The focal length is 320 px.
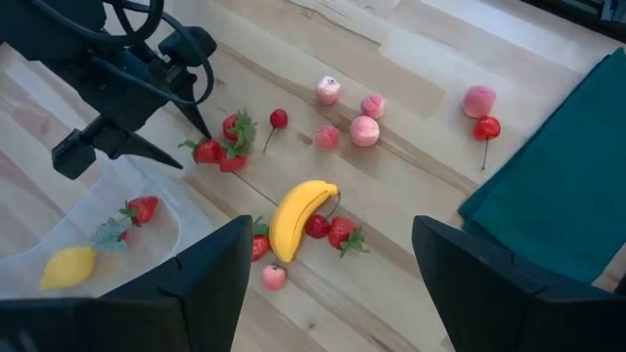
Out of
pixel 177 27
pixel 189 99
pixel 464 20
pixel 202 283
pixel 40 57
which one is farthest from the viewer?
pixel 464 20

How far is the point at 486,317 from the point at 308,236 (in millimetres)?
287

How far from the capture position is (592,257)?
0.294 meters

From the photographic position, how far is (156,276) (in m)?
0.064

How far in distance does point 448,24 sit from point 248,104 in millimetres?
260

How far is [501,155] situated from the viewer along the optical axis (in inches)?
13.21

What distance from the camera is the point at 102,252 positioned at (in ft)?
1.292

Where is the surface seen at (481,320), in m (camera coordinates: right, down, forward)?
(0.039, 0.034, 0.074)

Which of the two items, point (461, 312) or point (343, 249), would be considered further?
point (343, 249)

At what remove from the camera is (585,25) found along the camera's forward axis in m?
0.347

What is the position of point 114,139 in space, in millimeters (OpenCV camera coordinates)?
(-182, -33, 291)

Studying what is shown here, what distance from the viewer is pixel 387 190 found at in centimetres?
34.9

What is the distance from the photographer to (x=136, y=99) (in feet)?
0.809

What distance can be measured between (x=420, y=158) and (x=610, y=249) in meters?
0.190

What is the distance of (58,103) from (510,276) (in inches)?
22.96

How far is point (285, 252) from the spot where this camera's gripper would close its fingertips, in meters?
0.235

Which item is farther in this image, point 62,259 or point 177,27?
point 62,259

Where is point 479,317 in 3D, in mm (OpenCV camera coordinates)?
(39, 33, 74)

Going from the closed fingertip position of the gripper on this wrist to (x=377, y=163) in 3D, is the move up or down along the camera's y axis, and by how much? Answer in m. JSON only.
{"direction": "up", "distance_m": 0.031}

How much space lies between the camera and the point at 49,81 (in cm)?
47.1

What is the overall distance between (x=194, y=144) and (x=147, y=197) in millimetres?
86

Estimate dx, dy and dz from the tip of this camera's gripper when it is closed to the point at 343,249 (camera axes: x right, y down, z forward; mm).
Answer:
(20, 56, 208)

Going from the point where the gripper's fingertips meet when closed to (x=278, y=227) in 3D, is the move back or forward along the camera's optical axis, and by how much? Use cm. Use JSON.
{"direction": "forward", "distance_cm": 22.1}

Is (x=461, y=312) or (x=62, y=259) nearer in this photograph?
(x=461, y=312)

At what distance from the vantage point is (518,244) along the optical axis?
0.304m

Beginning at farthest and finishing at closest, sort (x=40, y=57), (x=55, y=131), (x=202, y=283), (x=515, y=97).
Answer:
1. (x=55, y=131)
2. (x=515, y=97)
3. (x=40, y=57)
4. (x=202, y=283)

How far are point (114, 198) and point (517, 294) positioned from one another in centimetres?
45.4
